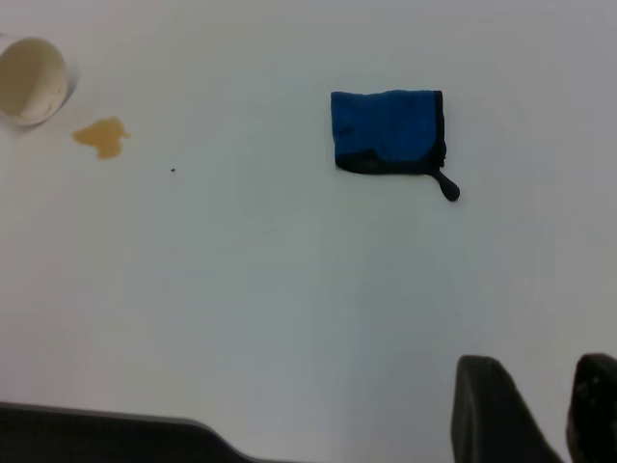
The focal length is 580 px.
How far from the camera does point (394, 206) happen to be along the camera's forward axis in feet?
1.86

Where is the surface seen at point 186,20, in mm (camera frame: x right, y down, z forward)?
(-139, -257, 703)

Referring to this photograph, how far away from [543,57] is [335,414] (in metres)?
0.47

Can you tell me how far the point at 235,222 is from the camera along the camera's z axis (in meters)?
0.56

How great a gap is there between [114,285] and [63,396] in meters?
0.10

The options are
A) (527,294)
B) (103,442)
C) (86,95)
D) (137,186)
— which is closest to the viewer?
(103,442)

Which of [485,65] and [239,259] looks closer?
[239,259]

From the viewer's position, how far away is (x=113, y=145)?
1.990ft

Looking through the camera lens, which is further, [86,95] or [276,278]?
[86,95]

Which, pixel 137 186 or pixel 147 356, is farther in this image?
pixel 137 186

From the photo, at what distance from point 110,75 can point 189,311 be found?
0.31 metres

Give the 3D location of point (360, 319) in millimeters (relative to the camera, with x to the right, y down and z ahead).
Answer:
(49, 72, 507)

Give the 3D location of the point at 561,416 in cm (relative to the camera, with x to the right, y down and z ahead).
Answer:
(20.3, 14.2, 46.6)

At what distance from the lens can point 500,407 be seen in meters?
0.10

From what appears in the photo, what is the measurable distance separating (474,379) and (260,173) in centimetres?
49.3

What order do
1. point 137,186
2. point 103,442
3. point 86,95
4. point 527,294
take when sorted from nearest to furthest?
point 103,442 → point 527,294 → point 137,186 → point 86,95

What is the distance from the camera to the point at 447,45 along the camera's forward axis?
682 millimetres

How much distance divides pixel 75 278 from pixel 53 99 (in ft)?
0.73

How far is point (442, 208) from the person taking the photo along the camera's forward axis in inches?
22.29

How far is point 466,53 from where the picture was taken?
676 millimetres

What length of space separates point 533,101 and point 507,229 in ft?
0.56

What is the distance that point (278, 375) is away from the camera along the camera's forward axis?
0.48m

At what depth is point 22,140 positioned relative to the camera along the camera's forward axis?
0.61 metres
